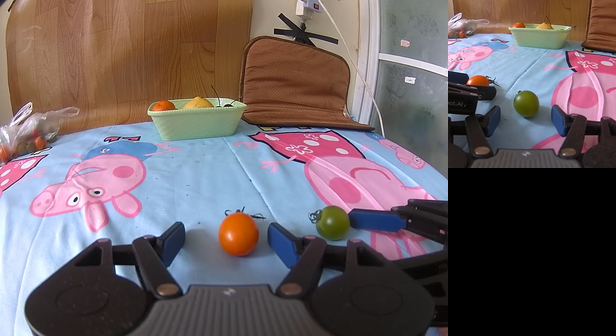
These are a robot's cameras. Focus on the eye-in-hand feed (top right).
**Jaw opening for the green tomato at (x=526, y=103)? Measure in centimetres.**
3.0 cm.

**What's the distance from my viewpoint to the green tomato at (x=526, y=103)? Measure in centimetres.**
15.0 cm.

